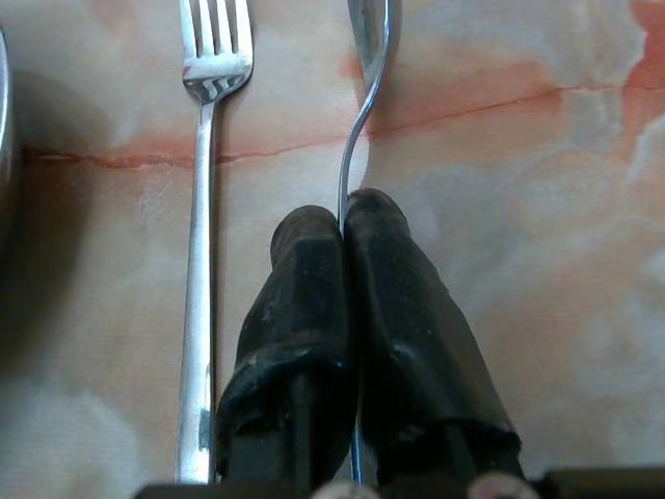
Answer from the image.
the spoon at (365,61) range from camera = 12.9 cm.
the surface at (79,371) z distance from camera = 10.6 cm.
estimated 3D distance, the spoon at (365,61) to the fork at (202,187) = 6.3 cm.
the fork at (202,187) depth = 11.7 cm.
distance camera to the surface at (82,481) = 9.8 cm.
range delta the surface at (312,70) minus the surface at (553,287) = 2.5 cm.
point-to-point distance the surface at (79,371)–the surface at (553,287) = 12.3 cm.
true distance the surface at (480,190) to the surface at (573,338) = 4.4 cm.
